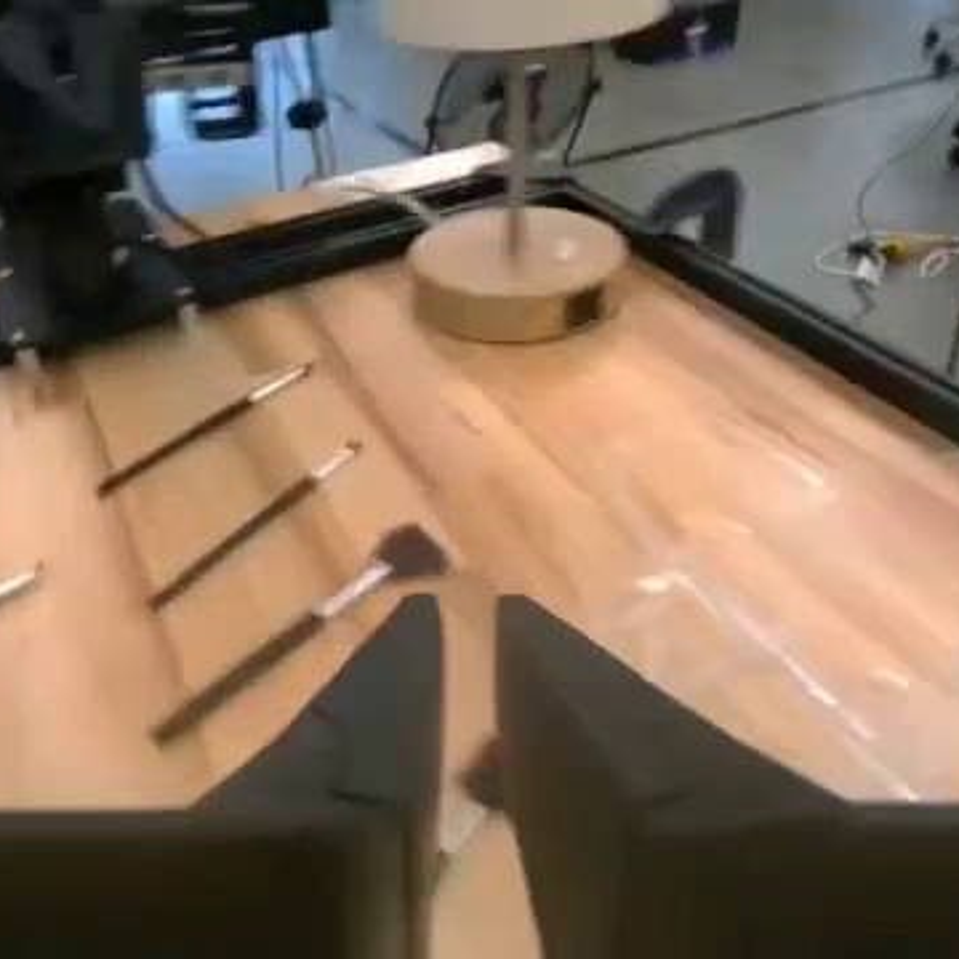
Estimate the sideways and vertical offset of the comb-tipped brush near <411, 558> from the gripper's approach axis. 0.1 inches left and 4.5 inches down.
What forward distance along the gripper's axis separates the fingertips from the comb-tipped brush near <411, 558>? 10.2 inches forward.
